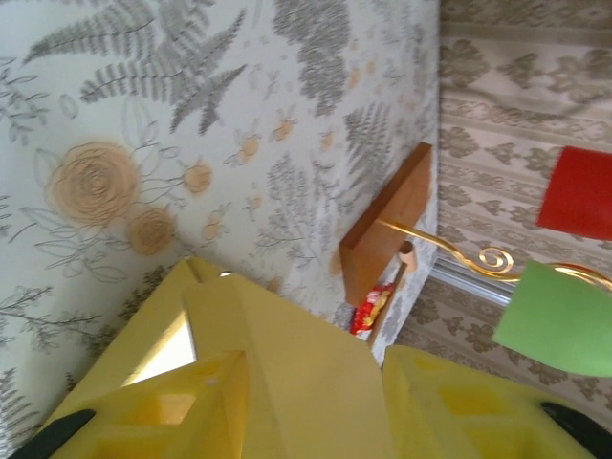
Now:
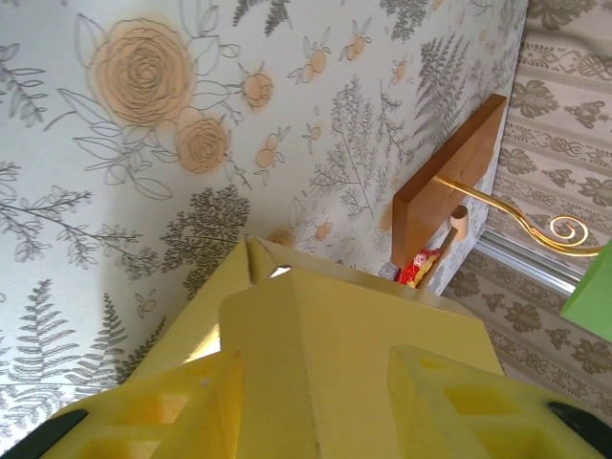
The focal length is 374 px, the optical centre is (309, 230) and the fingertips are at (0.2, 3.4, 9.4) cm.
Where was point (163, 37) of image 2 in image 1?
[110, 153]
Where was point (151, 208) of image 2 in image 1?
[108, 291]
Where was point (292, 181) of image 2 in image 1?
[238, 247]
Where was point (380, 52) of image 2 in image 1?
[306, 128]
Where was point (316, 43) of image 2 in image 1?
[247, 133]
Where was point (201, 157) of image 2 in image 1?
[150, 241]
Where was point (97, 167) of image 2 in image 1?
[56, 265]
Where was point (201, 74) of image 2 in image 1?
[145, 174]
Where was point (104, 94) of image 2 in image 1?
[61, 205]
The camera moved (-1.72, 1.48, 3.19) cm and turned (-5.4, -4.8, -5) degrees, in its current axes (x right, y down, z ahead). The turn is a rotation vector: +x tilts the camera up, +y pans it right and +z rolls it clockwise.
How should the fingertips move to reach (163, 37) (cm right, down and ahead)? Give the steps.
Match in image 1: (110, 153)
Lens distortion: small
With the camera's turn undone = (110, 153) rotated by (5.4, 4.8, 5) degrees = (153, 104)
Parallax in y = 104 − 37 = 67 px
Pixels from centre = 104 − 230 = -126 px
Depth = (focal length × move down − pixels from centre × move ahead) / parallax = (374 × 1.48 − (-126) × 3.19) / 67 = (553.52 − (-401.94)) / 67 = 955.46 / 67 = 14.3 cm
Right of the camera = (x − centre x) × depth / focal length = (163 − 309) × 14.3 / 374 = -5.6 cm
Down from the camera = (y − centre y) × depth / focal length = (37 − 230) × 14.3 / 374 = -7.4 cm
From the fingertips = (right, down, depth) − fingertips = (-5.6, -7.4, 14.3) − (0.2, 3.4, 9.4) = (-5.8, -10.8, 4.9) cm
Between the fingers? no
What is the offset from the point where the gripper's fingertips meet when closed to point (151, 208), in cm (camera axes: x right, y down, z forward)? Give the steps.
Match in image 1: (108, 291)
Lens distortion: small
With the camera's turn undone = (108, 291) rotated by (5.4, 4.8, 5) degrees = (145, 238)
Parallax in y = 238 − 208 = 30 px
Pixels from centre = 238 − 230 = 8 px
Depth = (focal length × move down − pixels from centre × move ahead) / parallax = (374 × 1.48 − 8 × 3.19) / 30 = (553.52 − 25.52) / 30 = 528 / 30 = 17.6 cm
Right of the camera = (x − centre x) × depth / focal length = (151 − 309) × 17.6 / 374 = -7.4 cm
Down from the camera = (y − centre y) × depth / focal length = (208 − 230) × 17.6 / 374 = -1.0 cm
From the fingertips = (right, down, depth) − fingertips = (-7.4, -1.0, 17.6) − (0.2, 3.4, 9.4) = (-7.6, -4.4, 8.2) cm
Between the fingers? no
